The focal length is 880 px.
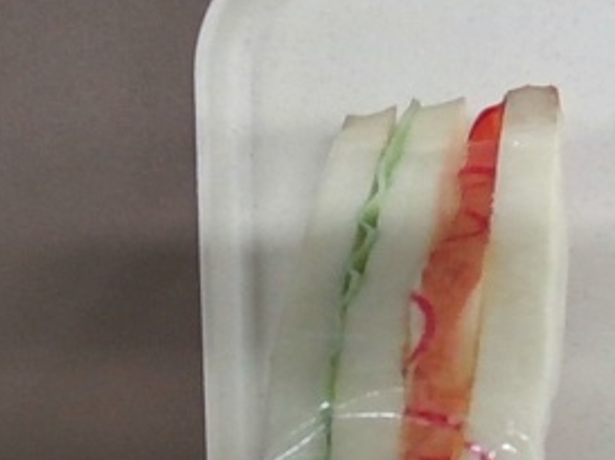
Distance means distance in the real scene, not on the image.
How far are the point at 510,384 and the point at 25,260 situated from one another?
15.6cm

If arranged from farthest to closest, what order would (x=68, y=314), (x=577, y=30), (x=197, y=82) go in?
1. (x=68, y=314)
2. (x=197, y=82)
3. (x=577, y=30)

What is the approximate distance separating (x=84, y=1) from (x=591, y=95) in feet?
0.43

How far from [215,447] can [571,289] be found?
0.337ft

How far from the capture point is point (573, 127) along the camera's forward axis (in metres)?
0.21

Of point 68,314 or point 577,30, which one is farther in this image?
point 68,314

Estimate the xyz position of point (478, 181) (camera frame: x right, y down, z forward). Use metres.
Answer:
(0.032, -0.009, 0.163)

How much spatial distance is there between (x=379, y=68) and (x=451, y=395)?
0.342ft

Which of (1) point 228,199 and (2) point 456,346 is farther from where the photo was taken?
(1) point 228,199

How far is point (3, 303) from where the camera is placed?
25.5cm

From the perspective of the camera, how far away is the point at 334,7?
0.22 meters

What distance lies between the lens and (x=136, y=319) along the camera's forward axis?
24.5cm

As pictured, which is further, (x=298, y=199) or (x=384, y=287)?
(x=298, y=199)

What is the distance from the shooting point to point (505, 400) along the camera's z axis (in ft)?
0.45

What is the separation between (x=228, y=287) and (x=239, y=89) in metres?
0.05

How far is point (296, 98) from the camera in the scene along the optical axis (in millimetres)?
224

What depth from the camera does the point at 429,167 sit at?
17.0 centimetres

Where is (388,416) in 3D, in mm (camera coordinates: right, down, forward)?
(13, 30, 138)

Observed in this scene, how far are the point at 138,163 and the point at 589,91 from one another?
0.12 metres

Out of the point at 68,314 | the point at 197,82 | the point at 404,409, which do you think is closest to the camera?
the point at 404,409

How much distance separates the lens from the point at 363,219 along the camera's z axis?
16.6 cm

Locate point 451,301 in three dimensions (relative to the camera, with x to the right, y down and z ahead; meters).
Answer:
(0.025, 0.012, 0.148)

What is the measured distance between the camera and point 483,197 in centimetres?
16.1
